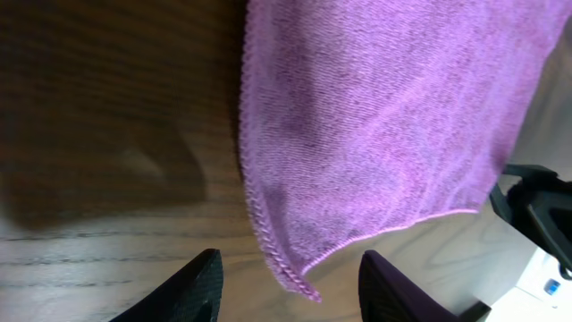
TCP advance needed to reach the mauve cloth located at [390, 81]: 7.5 cm.
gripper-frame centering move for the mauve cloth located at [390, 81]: 5.1 cm right, 4.5 cm up.
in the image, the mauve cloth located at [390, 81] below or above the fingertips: Above.
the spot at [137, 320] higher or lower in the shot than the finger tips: Lower.
